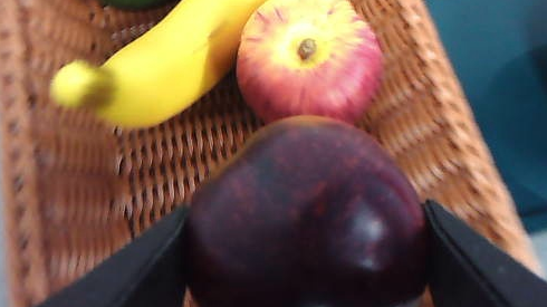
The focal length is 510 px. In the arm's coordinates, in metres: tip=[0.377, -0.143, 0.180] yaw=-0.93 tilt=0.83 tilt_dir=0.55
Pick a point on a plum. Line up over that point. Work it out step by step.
Plum: pixel (308, 239)
Spot straight below the gripper: (312, 217)
Offset right in the image ~ -0.004 m
Offset up in the image ~ -0.010 m
Image right, in the arm's axes = (cos(yaw), sin(yaw)) = (cos(-0.93), sin(-0.93)) = (0.598, -0.802)
Image up, in the arm's axes = (-sin(yaw), cos(yaw)) = (0.802, 0.598)
Move = offset right * image right + offset up * image up = -0.004 * (0.598, -0.802) + (-0.010) * (0.802, 0.598) = (-0.010, -0.003) m
Goal = tip + move = (0.377, -0.143) + (-0.010, -0.003) = (0.367, -0.146) m
Distance to move = sqrt((-0.010)**2 + (-0.003)**2) = 0.010 m
Lined up to begin with (within 0.02 m)? 0.010 < 0.02, so yes
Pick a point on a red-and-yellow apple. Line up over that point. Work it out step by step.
Red-and-yellow apple: pixel (308, 54)
Spot straight below the gripper: (312, 217)
Offset right in the image ~ 0.006 m
Offset up in the image ~ 0.089 m
Image right, in the arm's axes = (cos(yaw), sin(yaw)) = (cos(-0.93), sin(-0.93)) = (0.598, -0.802)
Image up, in the arm's axes = (-sin(yaw), cos(yaw)) = (0.802, 0.598)
Move = offset right * image right + offset up * image up = 0.006 * (0.598, -0.802) + 0.089 * (0.802, 0.598) = (0.075, 0.048) m
Goal = tip + move = (0.377, -0.143) + (0.075, 0.048) = (0.452, -0.095) m
Distance to move = sqrt(0.075**2 + 0.048**2) = 0.089 m
Lined up to begin with (within 0.02 m)? 0.089 >= 0.02, so no
